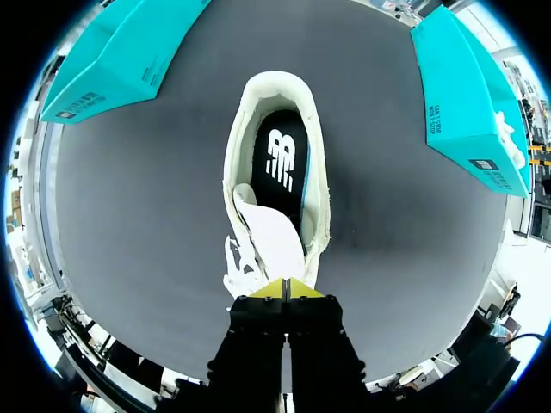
Using depth, how far is the tongue seen at column 271, row 237 from pixel column 205, row 304 (mm)? A rough figure will do.
209 mm
Using depth, how far is pixel column 400, row 317 from pixel column 319, row 299 (mm)? A rough figure will do.
340 mm
Using depth, how far is pixel column 292, row 139 from pixel column 155, row 267 (mm)? A rough figure will do.
274 mm
Using depth, how far is pixel column 380, row 114 from pixel column 355, row 99 (mm)? A rough figure will do.
42 mm
is the tongue seen at column 271, row 237 behind pixel column 205, row 304 depth-wise
Reply YES or NO.
NO
the depth at pixel column 355, row 99 (mm)? A rough figure will do.
197 mm
the depth at pixel column 400, row 317 (mm)? A rough figure will do.
271 mm
Which of pixel column 292, row 139 or pixel column 319, row 299 is the shorter distance from the camera?
pixel column 319, row 299
